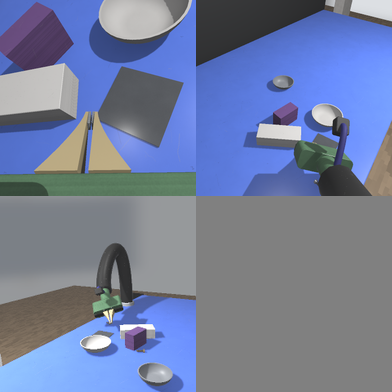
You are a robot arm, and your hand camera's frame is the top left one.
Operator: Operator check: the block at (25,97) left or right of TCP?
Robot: left
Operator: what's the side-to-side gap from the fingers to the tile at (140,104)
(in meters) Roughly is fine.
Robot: right: 0.05m
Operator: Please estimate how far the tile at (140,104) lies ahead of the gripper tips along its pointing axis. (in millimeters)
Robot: around 31mm
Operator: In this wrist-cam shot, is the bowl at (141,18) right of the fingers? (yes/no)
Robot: yes
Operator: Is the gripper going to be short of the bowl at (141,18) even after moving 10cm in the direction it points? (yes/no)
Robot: yes
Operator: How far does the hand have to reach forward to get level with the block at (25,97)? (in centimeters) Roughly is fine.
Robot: around 4cm
